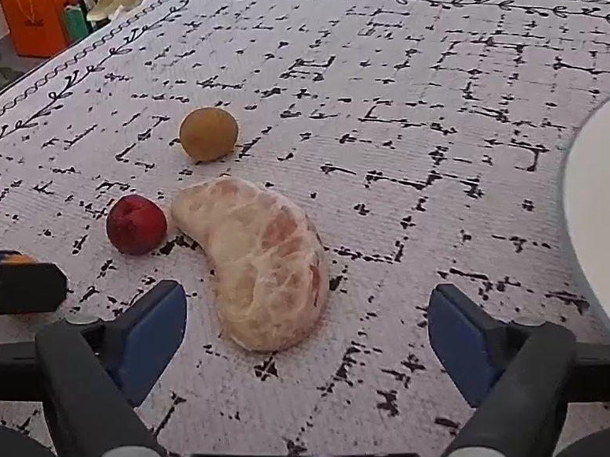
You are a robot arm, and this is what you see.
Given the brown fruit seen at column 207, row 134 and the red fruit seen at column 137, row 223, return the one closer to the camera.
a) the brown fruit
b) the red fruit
b
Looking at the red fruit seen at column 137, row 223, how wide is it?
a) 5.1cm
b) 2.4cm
b
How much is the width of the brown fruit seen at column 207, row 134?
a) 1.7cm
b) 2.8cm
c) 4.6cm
b
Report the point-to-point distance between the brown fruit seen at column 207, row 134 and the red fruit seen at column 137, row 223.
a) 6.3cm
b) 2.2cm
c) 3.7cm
a
